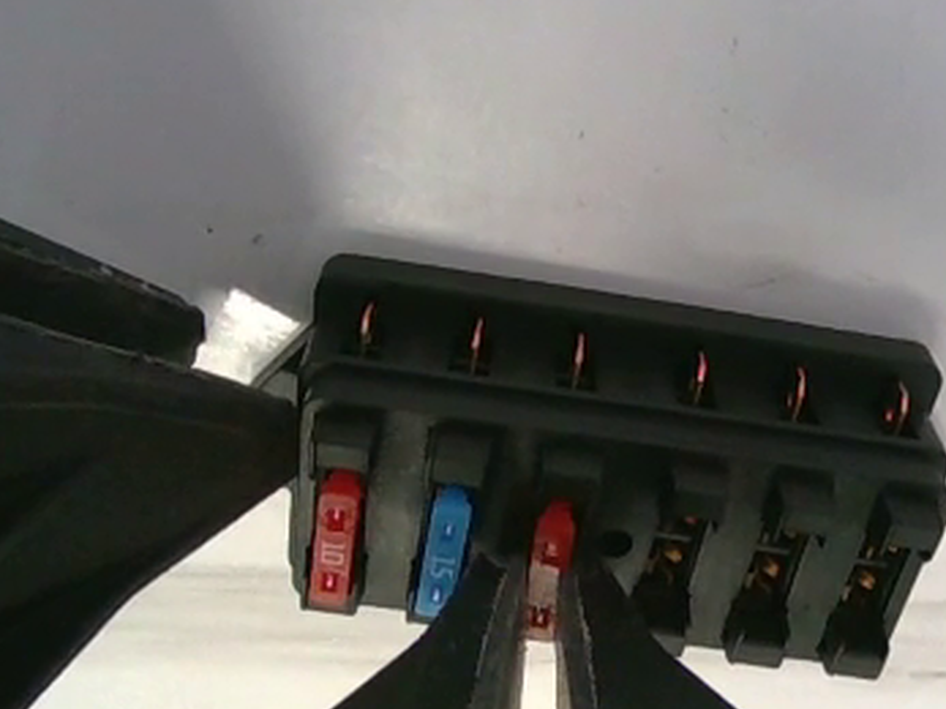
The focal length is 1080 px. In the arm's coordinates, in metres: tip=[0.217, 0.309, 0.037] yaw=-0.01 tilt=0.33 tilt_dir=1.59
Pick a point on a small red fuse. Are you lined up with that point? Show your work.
Small red fuse: at (554, 538)
Where the gripper would land: (517, 578)
Error right in the image ≈ 0.005 m
Error up in the image ≈ 0.012 m
Image right, in the arm's axes = (cos(yaw), sin(yaw)) = (cos(-0.01), sin(-0.01)) = (1.000, -0.010)
Image up, in the arm's axes = (-sin(yaw), cos(yaw)) = (0.010, 1.000)
Move = error right · image right + error up · image up = 0.005 · (1.000, -0.010) + 0.012 · (0.010, 1.000) = (0.005, 0.012) m
New position = tip + move = (0.217, 0.309) + (0.005, 0.012) = (0.222, 0.321) m
Distance to move = √(0.005² + 0.012²) = 0.013 m
Lined up (within 0.02 m)? 0.013 < 0.02, so yes
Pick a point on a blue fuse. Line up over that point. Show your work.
Blue fuse: at (451, 511)
Where the gripper would land: (517, 578)
Error right in the image ≈ -0.008 m
Error up in the image ≈ 0.016 m
Image right, in the arm's axes = (cos(yaw), sin(yaw)) = (cos(-0.01), sin(-0.01)) = (1.000, -0.010)
Image up, in the arm's axes = (-sin(yaw), cos(yaw)) = (0.010, 1.000)
Move = error right · image right + error up · image up = -0.008 · (1.000, -0.010) + 0.016 · (0.010, 1.000) = (-0.008, 0.016) m
New position = tip + move = (0.217, 0.309) + (-0.008, 0.016) = (0.209, 0.325) m
Distance to move = √((-0.008)² + 0.016²) = 0.018 m
Lined up to begin with (within 0.02 m)? 0.018 < 0.02, so yes
